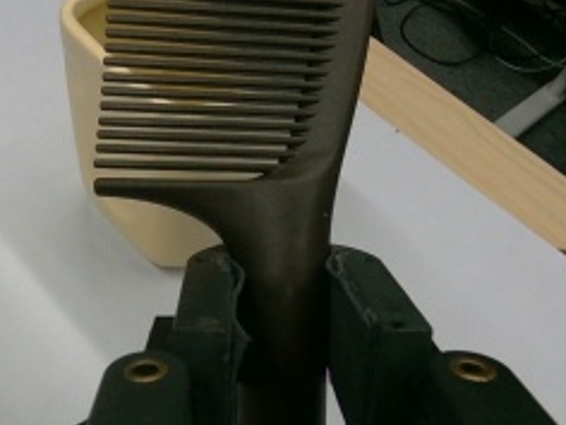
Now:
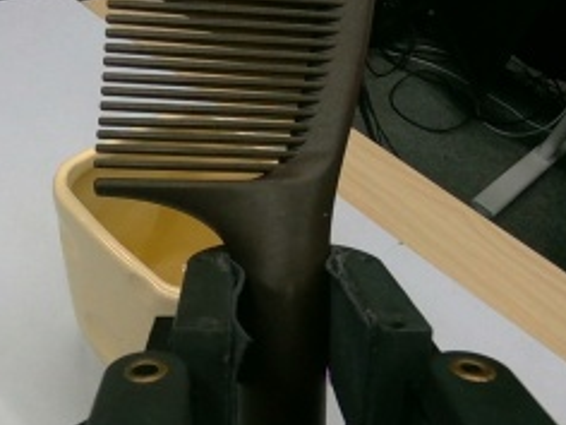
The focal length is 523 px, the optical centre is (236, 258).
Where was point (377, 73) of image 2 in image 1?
[390, 1]
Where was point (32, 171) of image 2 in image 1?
[36, 47]
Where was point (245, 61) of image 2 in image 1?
moved
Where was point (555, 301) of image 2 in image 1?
[546, 196]
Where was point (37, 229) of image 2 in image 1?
[42, 100]
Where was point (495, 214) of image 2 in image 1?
hidden
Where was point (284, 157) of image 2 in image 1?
moved
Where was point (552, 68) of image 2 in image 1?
out of view
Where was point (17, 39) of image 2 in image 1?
out of view
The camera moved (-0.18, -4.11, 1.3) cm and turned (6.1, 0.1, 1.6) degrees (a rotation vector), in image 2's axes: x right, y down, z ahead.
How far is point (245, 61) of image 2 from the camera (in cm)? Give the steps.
Match in image 1: it moved, so can't triangulate
Depth ≈ 9.8 cm
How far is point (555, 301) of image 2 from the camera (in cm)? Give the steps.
Match in image 1: (546, 196)
Lens distortion: small
Without the rotation = (546, 196) rotated by (-6.1, -0.1, -1.6) degrees = (541, 243)
Disparity in y = 243 − 301 = -58 px
Pixels from centre = 243 − 258 = -15 px
Depth = (focal length × move down − pixels from centre × move ahead) ÷ disparity = (523 × (-4.11) − (-15) × 1.3) ÷ (-58) = (-2149.53 − (-19.5)) ÷ (-58) = -2130.03 ÷ (-58) = 36.7 cm
